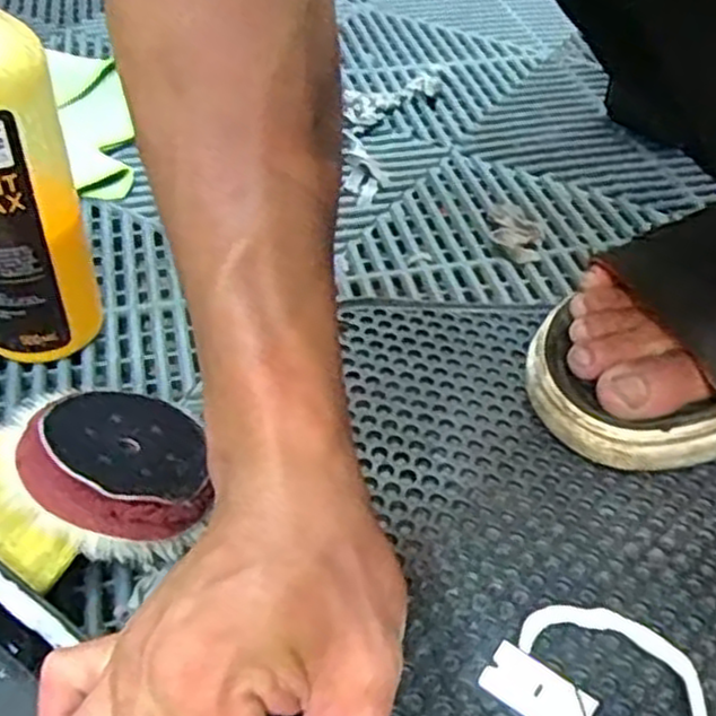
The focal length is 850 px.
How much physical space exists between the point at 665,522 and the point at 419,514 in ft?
0.361

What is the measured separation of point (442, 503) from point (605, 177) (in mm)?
327

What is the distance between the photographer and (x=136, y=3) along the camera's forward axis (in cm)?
28.8

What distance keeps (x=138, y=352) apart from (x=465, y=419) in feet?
0.606

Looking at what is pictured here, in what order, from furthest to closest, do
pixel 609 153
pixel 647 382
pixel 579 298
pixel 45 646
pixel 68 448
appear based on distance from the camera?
pixel 609 153
pixel 579 298
pixel 647 382
pixel 68 448
pixel 45 646

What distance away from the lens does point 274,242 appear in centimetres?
28.6

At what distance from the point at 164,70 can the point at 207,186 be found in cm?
4.2

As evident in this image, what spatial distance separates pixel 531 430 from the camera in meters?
0.419

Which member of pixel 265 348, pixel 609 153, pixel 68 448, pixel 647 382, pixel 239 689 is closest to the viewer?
pixel 239 689

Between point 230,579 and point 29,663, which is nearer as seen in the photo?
point 230,579

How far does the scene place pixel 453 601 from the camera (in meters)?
0.348

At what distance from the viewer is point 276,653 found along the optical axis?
23.4cm

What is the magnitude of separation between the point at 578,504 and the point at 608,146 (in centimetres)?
34.4

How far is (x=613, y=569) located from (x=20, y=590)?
239 mm

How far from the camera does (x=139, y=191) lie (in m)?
0.571

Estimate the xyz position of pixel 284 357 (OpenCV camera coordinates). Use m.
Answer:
(-0.024, 0.000, 0.279)

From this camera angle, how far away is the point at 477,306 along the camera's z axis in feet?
1.621

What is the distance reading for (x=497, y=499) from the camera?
0.388 m

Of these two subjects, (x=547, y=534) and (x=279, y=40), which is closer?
(x=279, y=40)

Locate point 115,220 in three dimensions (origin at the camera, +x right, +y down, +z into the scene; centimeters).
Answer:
(-15.8, -9.0, 55.0)

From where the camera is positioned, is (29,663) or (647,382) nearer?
(29,663)

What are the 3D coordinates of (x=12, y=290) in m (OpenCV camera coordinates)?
(-0.172, -0.033, 0.419)

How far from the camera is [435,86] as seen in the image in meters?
0.683
